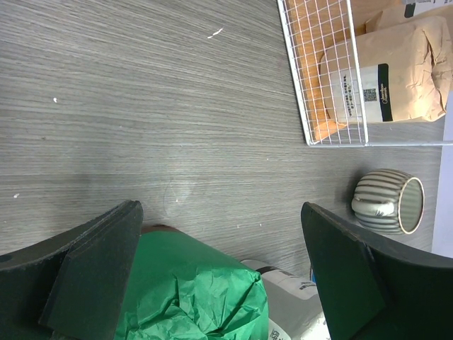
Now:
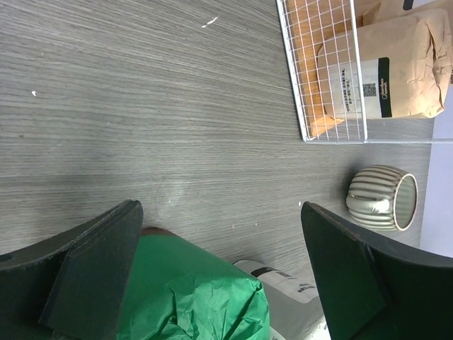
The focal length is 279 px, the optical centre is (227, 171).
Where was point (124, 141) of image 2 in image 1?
[135, 143]
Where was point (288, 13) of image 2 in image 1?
[290, 22]
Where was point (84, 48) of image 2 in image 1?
[100, 59]
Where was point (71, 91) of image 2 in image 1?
[87, 97]
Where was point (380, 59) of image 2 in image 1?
[379, 65]
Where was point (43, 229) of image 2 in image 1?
[61, 223]
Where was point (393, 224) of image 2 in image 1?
[398, 227]
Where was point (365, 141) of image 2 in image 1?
[366, 144]
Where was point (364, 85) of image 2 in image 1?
[365, 90]
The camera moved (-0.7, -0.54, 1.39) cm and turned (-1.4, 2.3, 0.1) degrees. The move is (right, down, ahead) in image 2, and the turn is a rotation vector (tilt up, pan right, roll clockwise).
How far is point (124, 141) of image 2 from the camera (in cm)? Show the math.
Match in image 1: (135, 143)
Lens distortion: small
Without the rotation = (135, 143) rotated by (1.4, -2.3, -0.1) degrees = (122, 136)
Shift in y = 136 - 141 = -5 px, too small to triangulate
Depth ≈ 21.9 cm
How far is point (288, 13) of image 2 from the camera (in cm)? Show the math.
Match in image 1: (290, 22)
Lens distortion: small
Without the rotation = (290, 22) rotated by (1.4, -2.3, -0.1) degrees = (279, 14)
Shift in x = 279 - 288 = -9 px, too small to triangulate
Depth ≈ 31.0 cm
